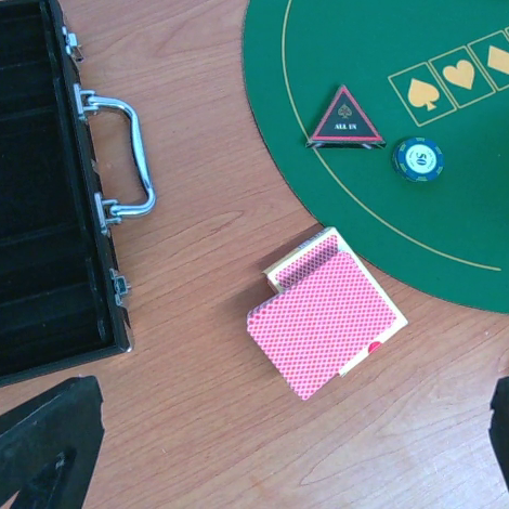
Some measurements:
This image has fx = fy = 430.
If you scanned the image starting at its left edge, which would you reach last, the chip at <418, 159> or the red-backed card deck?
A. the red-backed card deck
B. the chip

B

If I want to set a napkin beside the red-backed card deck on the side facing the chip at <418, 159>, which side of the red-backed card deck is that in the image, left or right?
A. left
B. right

B

